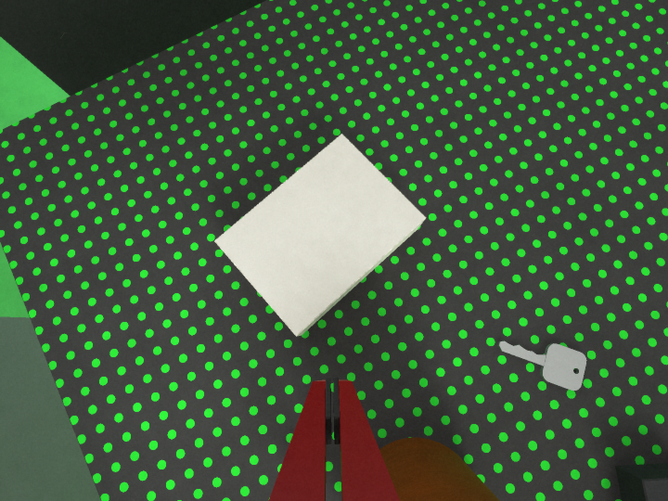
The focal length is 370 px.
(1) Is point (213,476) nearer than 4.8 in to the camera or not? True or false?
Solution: false
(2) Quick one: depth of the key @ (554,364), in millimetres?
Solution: approximately 267 mm
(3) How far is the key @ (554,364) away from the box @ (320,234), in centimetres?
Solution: approximately 19.1 cm
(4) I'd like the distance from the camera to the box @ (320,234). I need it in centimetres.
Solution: approximately 25.6 cm
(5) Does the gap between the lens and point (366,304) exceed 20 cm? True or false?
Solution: true
